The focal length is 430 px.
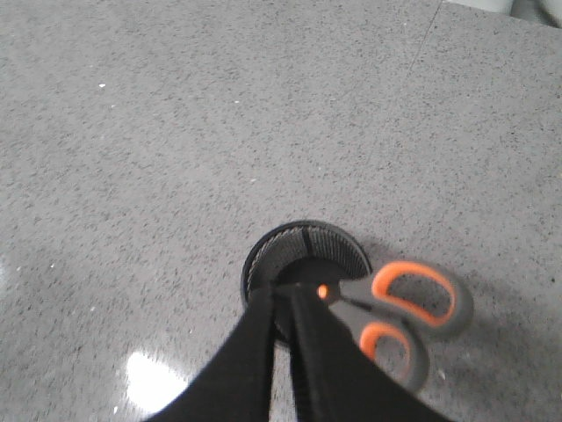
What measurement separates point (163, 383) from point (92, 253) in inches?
5.65

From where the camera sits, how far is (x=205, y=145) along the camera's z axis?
1.472ft

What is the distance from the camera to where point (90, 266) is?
414mm

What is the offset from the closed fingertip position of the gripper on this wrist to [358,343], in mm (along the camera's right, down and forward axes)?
(42, 50, 132)

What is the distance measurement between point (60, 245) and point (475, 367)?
39.0 centimetres

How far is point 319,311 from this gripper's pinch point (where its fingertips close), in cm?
2.3

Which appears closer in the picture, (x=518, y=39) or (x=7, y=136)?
(x=518, y=39)

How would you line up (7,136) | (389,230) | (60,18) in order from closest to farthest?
(389,230) → (7,136) → (60,18)

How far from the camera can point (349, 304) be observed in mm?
266

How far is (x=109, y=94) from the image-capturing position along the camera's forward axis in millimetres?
491

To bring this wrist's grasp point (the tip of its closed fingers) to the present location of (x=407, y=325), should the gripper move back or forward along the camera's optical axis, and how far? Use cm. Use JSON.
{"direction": "forward", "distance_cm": 11.3}

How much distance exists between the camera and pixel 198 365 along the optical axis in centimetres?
36.7

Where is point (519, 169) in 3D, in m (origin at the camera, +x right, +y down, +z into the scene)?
(0.214, -0.030, 0.395)

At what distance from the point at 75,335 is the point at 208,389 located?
377 mm

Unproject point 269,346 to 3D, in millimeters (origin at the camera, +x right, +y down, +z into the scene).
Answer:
(-3, 29, 87)

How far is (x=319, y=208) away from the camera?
40.6 centimetres

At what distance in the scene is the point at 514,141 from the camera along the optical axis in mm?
405

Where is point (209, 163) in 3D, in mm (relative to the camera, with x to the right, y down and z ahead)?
(-77, -39, 440)

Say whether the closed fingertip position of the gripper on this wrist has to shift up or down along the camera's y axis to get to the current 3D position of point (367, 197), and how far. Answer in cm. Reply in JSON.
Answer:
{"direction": "up", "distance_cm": 3.6}

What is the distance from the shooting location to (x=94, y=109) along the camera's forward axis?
0.486m

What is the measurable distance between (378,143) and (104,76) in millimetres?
324

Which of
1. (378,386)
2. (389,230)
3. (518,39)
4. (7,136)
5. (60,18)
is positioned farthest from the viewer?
(60,18)

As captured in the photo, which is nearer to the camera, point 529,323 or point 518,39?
point 529,323

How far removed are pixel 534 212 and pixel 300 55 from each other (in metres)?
0.280

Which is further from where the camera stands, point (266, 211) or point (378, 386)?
point (266, 211)

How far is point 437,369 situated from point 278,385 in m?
0.127

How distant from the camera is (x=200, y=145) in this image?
44.9 cm
